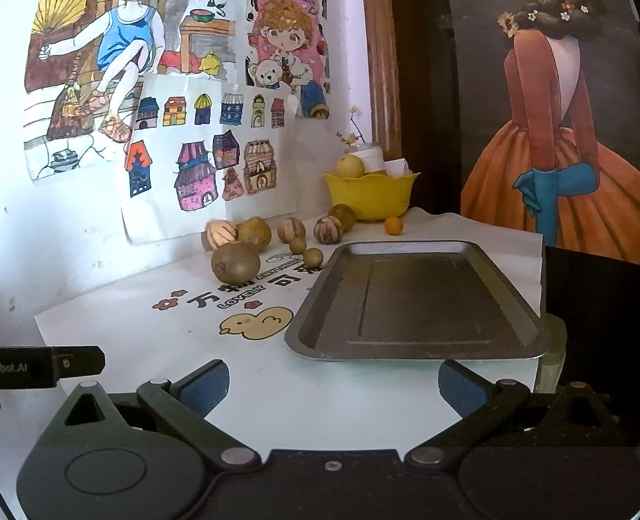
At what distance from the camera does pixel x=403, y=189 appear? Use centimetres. about 63.7 centimetres
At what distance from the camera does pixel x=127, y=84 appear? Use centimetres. about 36.0 centimetres
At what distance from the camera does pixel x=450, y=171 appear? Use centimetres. about 88.6 centimetres
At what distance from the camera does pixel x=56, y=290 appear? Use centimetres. about 33.2 centimetres
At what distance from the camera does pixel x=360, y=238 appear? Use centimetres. about 55.9 centimetres
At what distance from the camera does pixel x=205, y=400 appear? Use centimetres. about 9.8 centimetres
